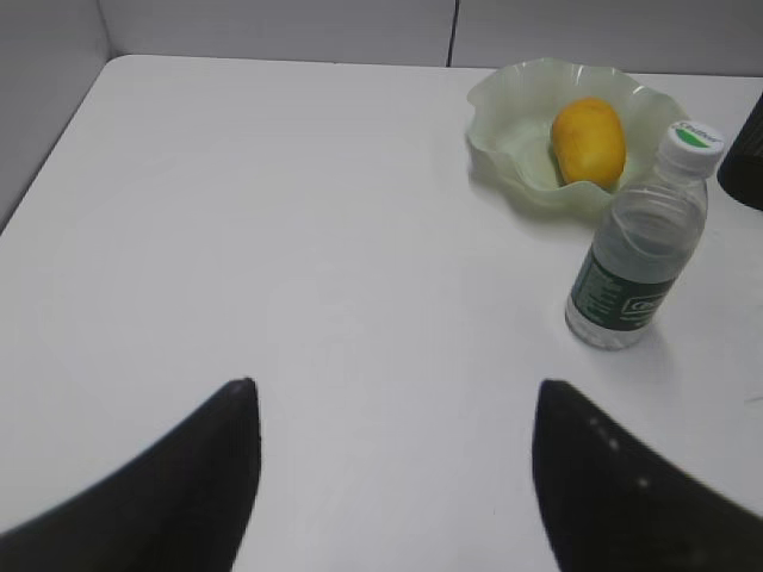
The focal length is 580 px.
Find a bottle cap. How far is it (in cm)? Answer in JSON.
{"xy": [689, 145], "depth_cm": 31.7}
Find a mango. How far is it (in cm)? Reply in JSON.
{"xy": [587, 130], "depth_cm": 52.9}
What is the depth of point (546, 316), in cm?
44.3
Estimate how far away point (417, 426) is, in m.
0.375
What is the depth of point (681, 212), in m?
0.340
